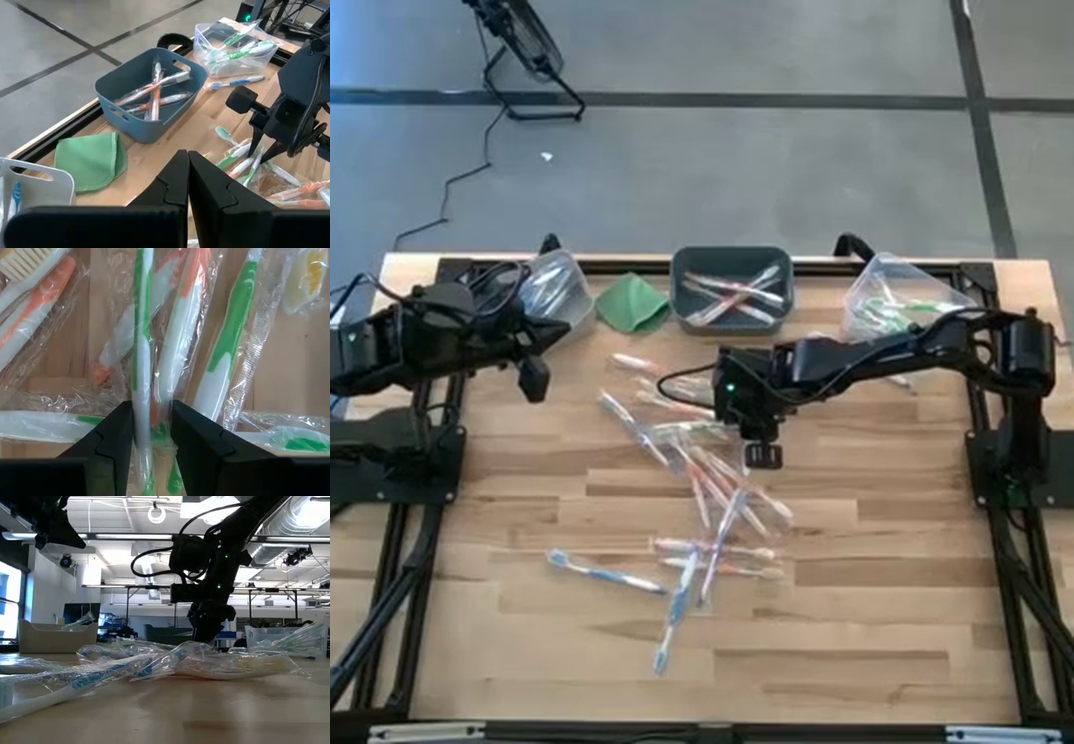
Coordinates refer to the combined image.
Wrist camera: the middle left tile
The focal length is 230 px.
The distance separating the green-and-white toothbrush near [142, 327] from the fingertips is 4 cm.
